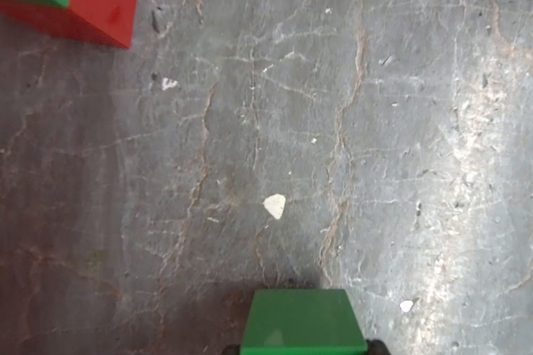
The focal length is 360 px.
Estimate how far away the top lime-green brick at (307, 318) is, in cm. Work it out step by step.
Physical size ≈ 3.1 cm
Edges: (248, 318), (355, 319)
Apparent size = √((355 - 248)² + (319 - 318)²) = 107 px
Depth = focal length · physical size / apparent size = 360 · 3.1 / 107 = 10.4 cm
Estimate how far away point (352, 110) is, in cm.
13.9
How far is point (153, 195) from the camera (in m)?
0.137
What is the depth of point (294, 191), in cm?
13.9
